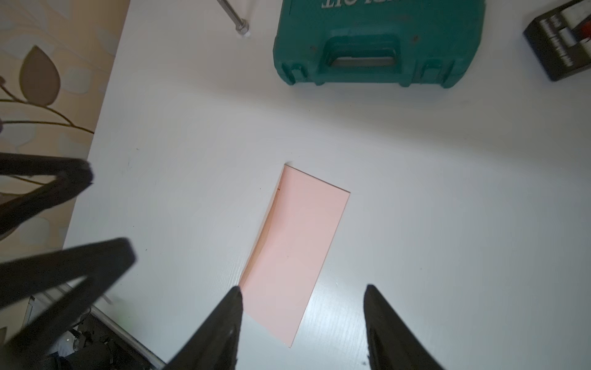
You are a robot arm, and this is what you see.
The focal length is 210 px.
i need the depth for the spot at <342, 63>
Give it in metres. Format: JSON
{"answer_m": 0.283}
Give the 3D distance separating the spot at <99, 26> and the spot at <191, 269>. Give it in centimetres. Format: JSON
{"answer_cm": 66.0}
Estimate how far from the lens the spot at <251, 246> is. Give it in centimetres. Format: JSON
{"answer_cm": 32.3}
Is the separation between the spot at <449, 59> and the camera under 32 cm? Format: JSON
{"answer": true}
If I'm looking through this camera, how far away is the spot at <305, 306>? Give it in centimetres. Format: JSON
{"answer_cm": 28.7}
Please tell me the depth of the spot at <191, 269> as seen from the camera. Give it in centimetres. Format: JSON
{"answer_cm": 35.5}
